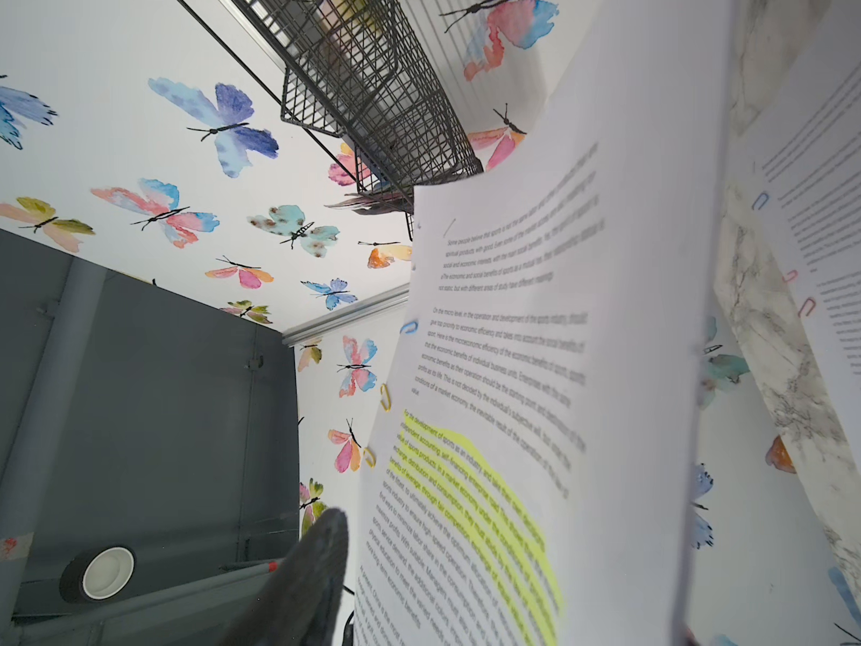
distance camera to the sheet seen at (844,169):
24.7 centimeters.
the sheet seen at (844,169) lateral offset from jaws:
Right 27.5 centimeters.
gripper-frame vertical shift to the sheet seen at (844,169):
Up 6.4 centimeters.
